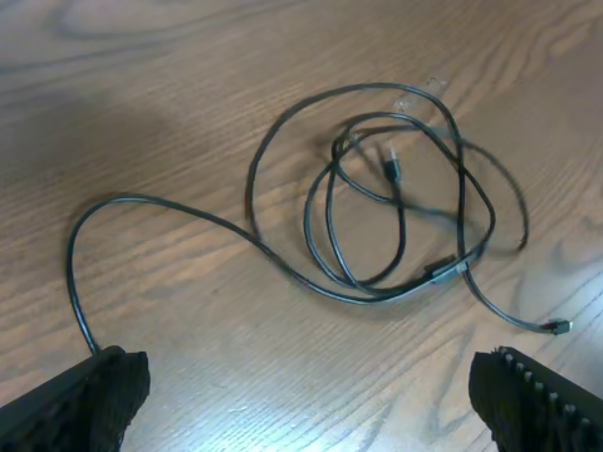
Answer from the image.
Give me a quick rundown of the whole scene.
A thin black cable lies loosely looped on a wood-grain surface, with connectors visible among the loops and off to the right. One stretch of it runs out to the left and down towards the gripper. Two dark gripper fingers poke in at the bottom corners.

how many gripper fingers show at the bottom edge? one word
Two

I'd like the distance from the camera to the small plug at (559, 328). Roughly is fine. Tell me briefly.
About 42 centimetres from the camera.

From the camera's point of view, which is nearer: the point at (132, 236) or the point at (336, 128)? Answer in a sentence.
The nearer one is the point at (132, 236).

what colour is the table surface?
Brown wood

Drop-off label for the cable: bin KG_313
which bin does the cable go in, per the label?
Bin KG_313

